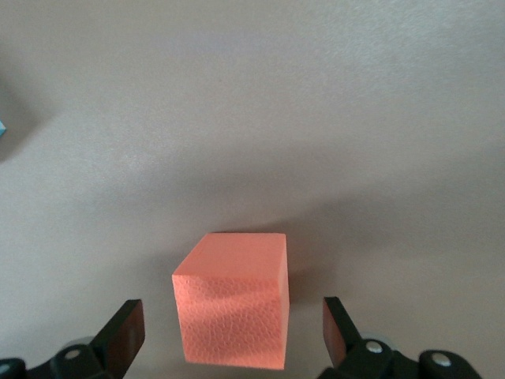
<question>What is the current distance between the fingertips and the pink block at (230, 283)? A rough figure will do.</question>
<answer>1 centimeter.</answer>
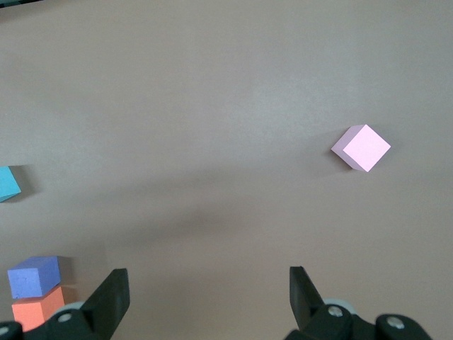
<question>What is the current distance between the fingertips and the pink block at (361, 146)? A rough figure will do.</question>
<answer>40 centimeters.</answer>
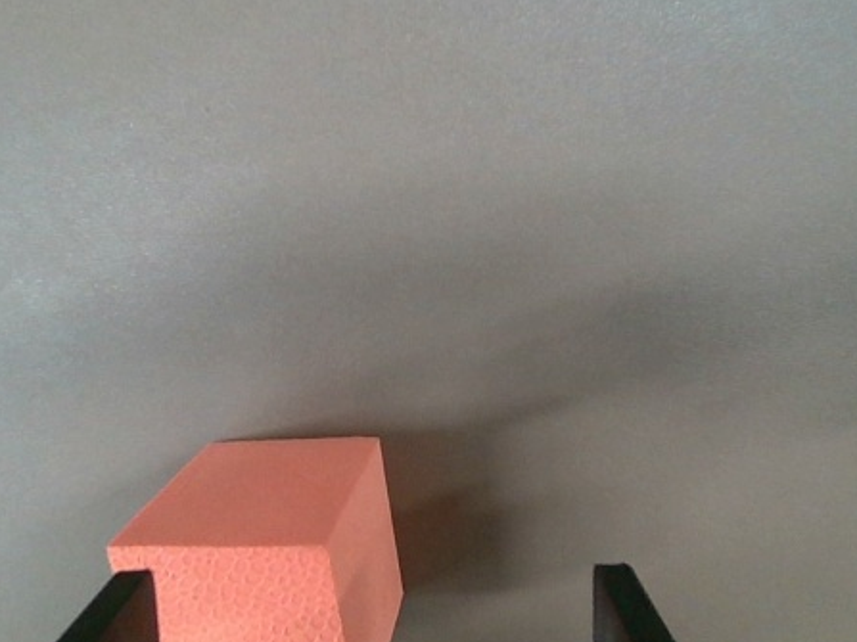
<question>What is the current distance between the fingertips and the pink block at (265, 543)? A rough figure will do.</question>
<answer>4 centimeters.</answer>
